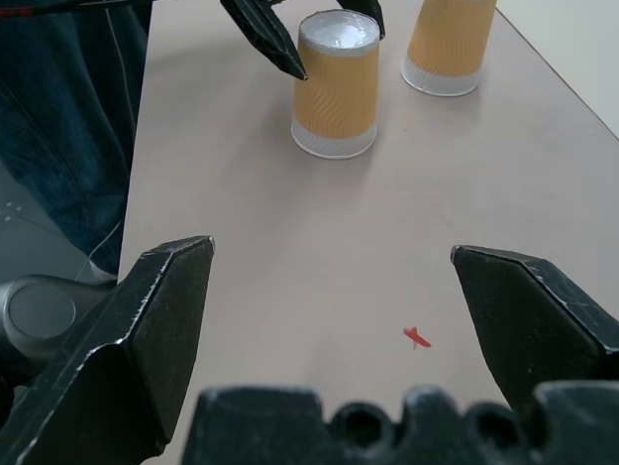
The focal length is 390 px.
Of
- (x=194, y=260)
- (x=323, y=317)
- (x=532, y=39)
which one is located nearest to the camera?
(x=194, y=260)

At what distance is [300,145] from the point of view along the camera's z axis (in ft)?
1.021

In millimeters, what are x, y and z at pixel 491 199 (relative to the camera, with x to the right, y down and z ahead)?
(132, -24, 285)

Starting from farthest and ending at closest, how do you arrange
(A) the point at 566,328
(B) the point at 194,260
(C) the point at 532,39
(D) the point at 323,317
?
1. (C) the point at 532,39
2. (D) the point at 323,317
3. (B) the point at 194,260
4. (A) the point at 566,328

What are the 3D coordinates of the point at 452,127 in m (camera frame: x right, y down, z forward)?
(0.120, -0.089, 0.330)

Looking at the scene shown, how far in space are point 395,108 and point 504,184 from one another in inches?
4.45

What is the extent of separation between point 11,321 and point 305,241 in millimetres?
279

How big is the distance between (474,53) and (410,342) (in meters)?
0.251

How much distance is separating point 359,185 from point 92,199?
619mm

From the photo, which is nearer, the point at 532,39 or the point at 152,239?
the point at 152,239

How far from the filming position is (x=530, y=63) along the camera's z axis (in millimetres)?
388

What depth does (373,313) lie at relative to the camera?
0.766 feet

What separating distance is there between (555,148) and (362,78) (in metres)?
0.175

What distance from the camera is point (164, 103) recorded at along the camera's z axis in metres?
0.337

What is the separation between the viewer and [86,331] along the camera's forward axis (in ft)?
0.192

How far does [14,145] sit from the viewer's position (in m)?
0.598

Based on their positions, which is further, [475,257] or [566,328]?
[475,257]

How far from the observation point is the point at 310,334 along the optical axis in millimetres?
226

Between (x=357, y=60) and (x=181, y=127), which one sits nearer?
(x=357, y=60)

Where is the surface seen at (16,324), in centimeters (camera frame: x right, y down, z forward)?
(-25.8, 8.1, 33.9)

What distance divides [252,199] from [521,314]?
0.225m

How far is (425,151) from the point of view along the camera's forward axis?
1.026 ft

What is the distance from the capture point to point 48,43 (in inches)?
19.95
